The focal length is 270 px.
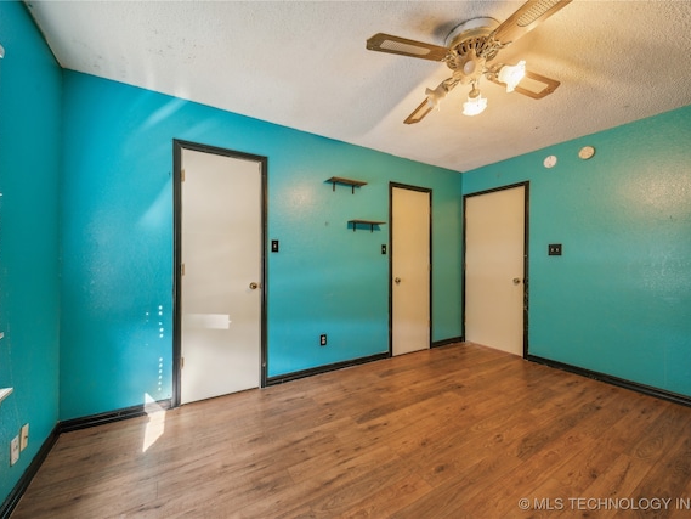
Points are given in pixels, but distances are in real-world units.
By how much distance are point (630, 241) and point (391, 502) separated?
9.90 feet

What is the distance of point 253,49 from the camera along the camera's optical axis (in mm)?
1690

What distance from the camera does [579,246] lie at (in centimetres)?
280

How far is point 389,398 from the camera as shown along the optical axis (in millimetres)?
2350

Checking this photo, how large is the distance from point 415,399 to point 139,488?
190cm

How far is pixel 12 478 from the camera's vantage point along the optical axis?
1.35 meters

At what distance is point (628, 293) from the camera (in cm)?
248

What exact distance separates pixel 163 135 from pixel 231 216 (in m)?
0.79

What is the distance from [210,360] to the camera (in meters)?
2.36

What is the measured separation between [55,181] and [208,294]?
121cm

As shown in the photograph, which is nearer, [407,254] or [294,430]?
[294,430]

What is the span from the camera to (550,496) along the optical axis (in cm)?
135

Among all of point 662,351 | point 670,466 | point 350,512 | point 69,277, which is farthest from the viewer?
point 662,351

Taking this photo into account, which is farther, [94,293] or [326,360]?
[326,360]

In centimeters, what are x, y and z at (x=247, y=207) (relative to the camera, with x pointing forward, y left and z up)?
(251, 89, 48)

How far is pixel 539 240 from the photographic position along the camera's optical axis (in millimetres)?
3121

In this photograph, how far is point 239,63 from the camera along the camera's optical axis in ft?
5.97

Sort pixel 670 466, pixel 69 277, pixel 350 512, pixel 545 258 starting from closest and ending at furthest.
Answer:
pixel 350 512
pixel 670 466
pixel 69 277
pixel 545 258

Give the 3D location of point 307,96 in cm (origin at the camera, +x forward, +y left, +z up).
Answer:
(217, 29, 129)

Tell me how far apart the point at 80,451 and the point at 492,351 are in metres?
3.98

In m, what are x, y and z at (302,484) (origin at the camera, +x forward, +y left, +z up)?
(1.46, 0.22, -1.20)

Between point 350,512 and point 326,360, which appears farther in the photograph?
point 326,360

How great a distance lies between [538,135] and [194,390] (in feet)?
13.4
